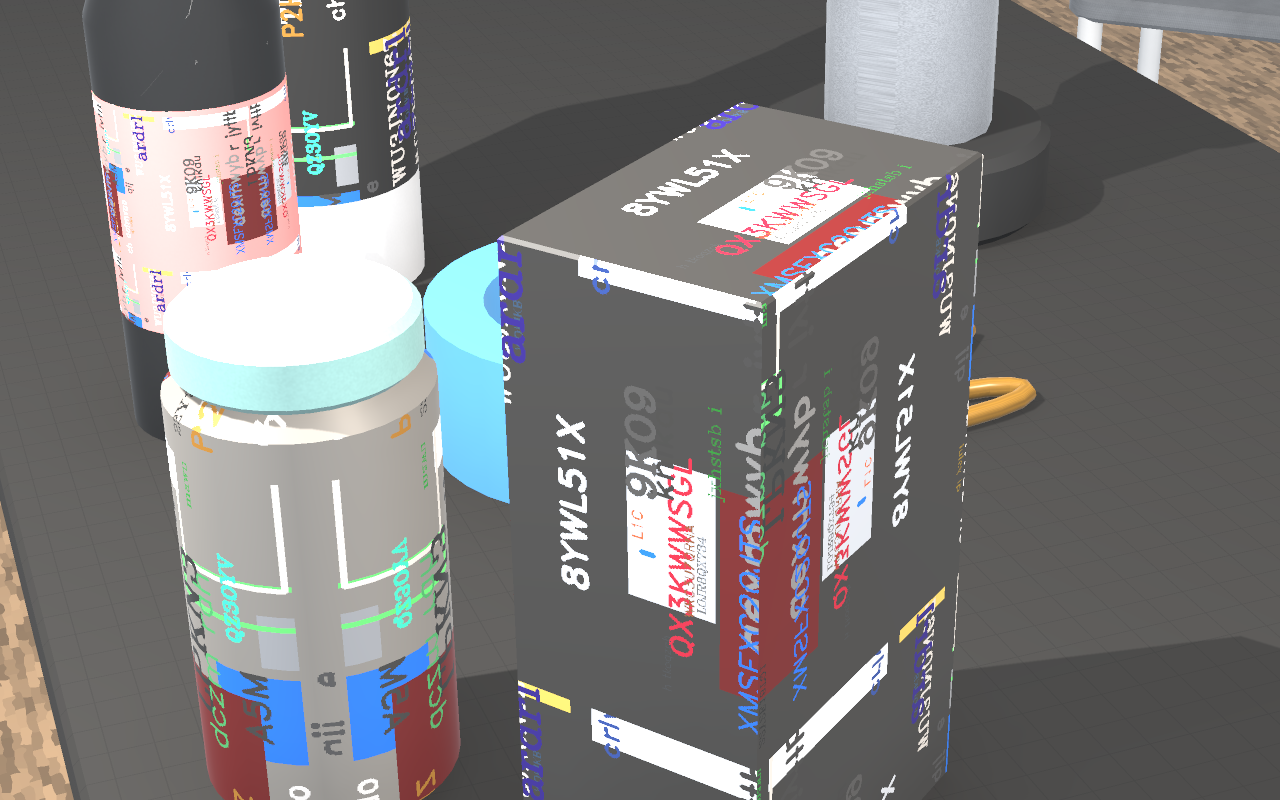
the box at <741, 464> depth from viewpoint: 17.5 inches.
pixel <127, 9> z distance from camera: 26.4 inches.
pixel <878, 89> z-depth: 33.8 inches.
estimated depth of the jar at <312, 529>: 20.0 inches.
distance between the box at <741, 464> and the jar at <312, 529>: 4.5 inches.
which farther pixel <54, 91> vs pixel <448, 444>: Pixel <54, 91>.
